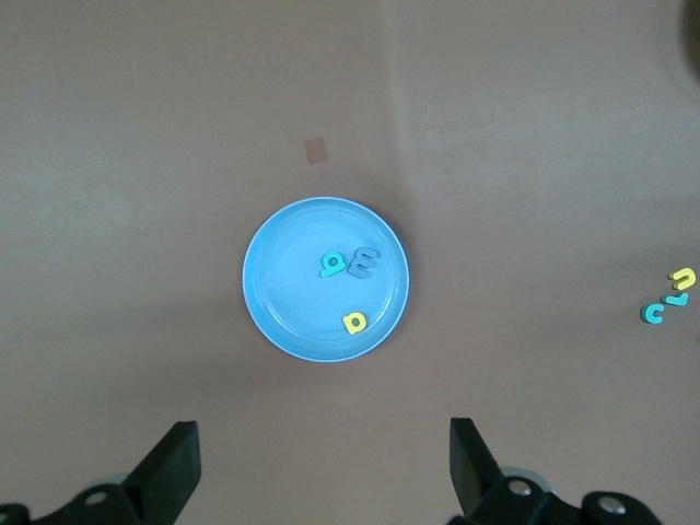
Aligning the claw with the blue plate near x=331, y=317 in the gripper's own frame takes 1.7 centimetres left and 3.2 centimetres down.
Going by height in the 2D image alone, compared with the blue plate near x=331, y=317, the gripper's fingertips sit lower.
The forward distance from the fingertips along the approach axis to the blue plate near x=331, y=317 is 36.2 centimetres.
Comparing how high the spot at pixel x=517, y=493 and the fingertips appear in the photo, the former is lower.
